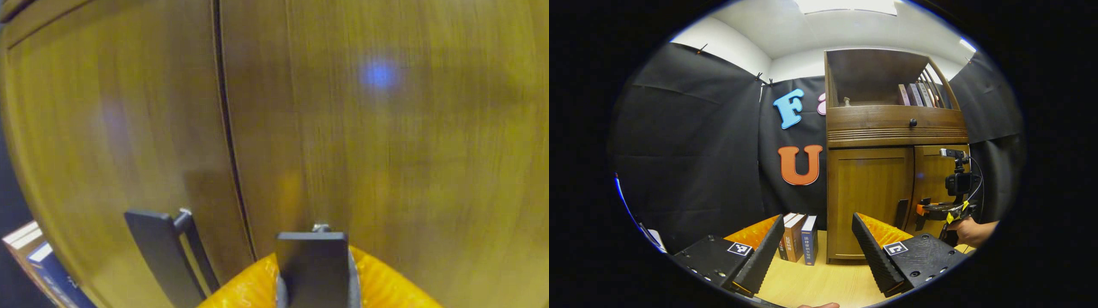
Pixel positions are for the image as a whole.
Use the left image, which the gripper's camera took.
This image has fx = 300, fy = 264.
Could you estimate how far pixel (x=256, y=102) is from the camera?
Around 13.4 cm.
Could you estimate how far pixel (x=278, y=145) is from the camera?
Around 13.9 cm.
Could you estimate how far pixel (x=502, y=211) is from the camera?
Around 13.0 cm.
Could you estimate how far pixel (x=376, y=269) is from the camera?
Around 11.4 cm.
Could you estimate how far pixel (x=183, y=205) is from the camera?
Around 16.7 cm.
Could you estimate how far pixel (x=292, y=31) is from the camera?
Around 11.9 cm.
